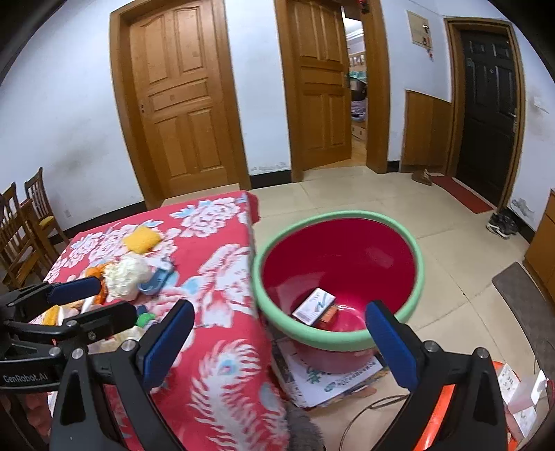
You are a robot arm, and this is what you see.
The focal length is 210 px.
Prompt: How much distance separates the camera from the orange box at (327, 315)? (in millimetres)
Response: 438 millimetres.

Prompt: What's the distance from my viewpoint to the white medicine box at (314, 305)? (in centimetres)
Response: 44.6 centimetres.

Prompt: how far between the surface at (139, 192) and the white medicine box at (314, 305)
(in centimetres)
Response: 182.3 centimetres.

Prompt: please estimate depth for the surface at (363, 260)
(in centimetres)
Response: 39.1 centimetres.

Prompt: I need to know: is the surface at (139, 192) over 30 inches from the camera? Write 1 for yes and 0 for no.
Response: 1

